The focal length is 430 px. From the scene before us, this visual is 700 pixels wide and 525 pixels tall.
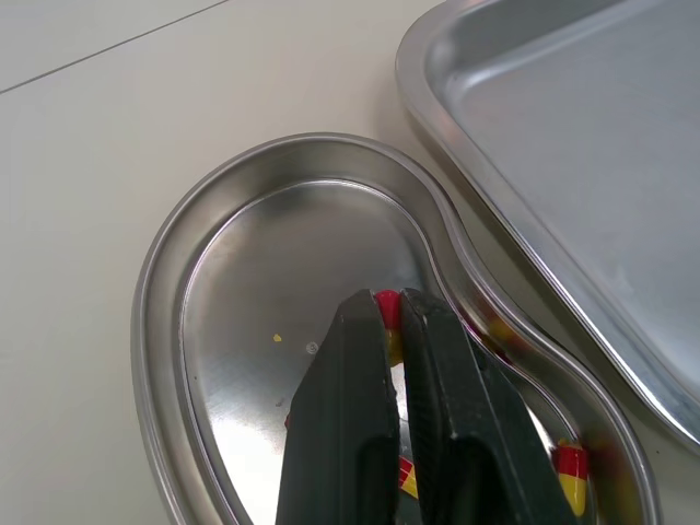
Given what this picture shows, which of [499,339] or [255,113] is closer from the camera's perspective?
[499,339]

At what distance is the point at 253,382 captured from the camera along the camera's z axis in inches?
5.89

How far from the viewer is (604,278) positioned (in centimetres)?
15.9

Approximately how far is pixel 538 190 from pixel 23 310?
0.214 metres

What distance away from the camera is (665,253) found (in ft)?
0.531

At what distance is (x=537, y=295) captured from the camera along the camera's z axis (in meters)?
0.148

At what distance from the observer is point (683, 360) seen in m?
0.143

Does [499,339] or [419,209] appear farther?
[419,209]

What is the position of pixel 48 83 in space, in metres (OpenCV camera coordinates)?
(-0.169, -0.097, 0.228)

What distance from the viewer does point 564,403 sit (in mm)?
128

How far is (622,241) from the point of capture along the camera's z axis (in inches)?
6.50

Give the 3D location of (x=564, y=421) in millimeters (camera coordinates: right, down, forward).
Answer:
(63, 48, 129)

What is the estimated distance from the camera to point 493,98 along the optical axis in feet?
0.657

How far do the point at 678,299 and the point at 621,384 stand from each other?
53mm

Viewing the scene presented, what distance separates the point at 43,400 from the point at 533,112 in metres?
0.232

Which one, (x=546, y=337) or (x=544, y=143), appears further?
(x=544, y=143)

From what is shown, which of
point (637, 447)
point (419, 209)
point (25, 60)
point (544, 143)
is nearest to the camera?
point (637, 447)

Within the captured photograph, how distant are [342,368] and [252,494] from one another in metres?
0.094

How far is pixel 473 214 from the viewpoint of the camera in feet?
0.536

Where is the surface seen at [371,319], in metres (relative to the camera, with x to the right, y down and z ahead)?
(0.002, 0.011, 0.079)

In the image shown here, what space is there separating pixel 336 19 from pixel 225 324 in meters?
0.173

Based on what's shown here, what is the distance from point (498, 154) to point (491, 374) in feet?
0.463

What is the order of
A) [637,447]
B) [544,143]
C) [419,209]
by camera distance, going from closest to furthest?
[637,447]
[419,209]
[544,143]
